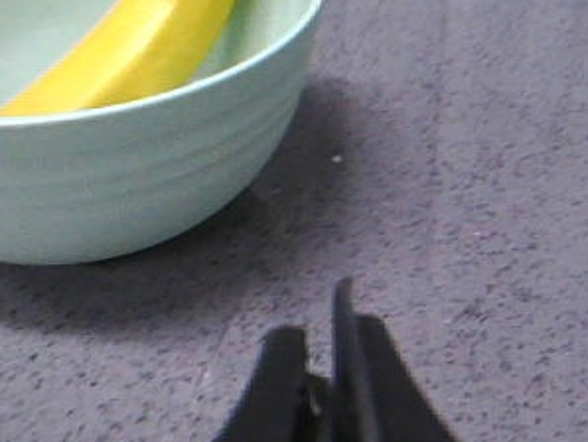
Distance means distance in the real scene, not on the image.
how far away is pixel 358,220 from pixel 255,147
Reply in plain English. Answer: The distance from pixel 255,147 to pixel 358,220 is 7.4 centimetres.
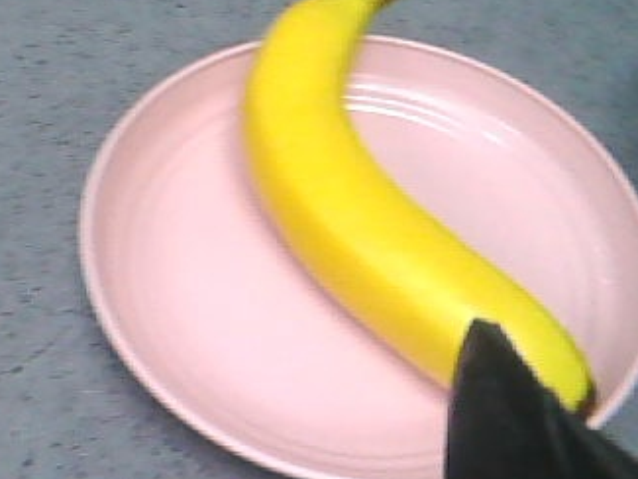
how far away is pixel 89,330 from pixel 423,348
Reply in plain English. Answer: The distance from pixel 423,348 to pixel 89,330 is 11.2 centimetres.
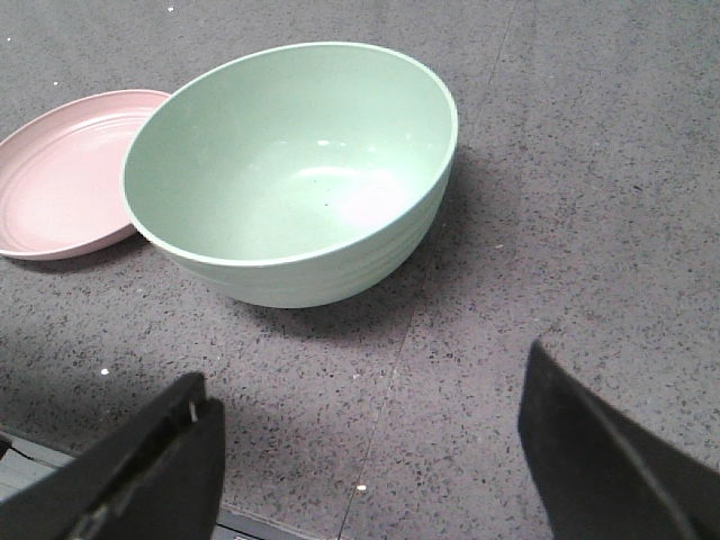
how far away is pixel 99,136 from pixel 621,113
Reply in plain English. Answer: The distance from pixel 621,113 to pixel 99,136 is 44.5 centimetres.
